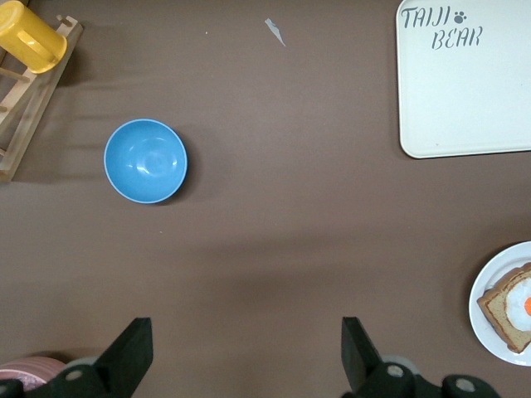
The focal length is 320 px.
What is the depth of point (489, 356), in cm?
58.3
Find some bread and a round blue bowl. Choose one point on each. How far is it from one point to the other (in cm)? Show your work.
Bread: at (493, 302), depth ≈ 53.6 cm
Round blue bowl: at (144, 157), depth ≈ 54.7 cm
Gap in the image plane ≈ 63.8 cm
Depth gap = 54.7 - 53.6 = 1.1 cm
Total distance = √(gap in the image plane² + depth gap²) = √(63.8² + 1.1²) = 63.8 cm
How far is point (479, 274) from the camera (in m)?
0.550
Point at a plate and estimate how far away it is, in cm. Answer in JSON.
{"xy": [513, 257], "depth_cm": 54.9}
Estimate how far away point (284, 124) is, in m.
0.549
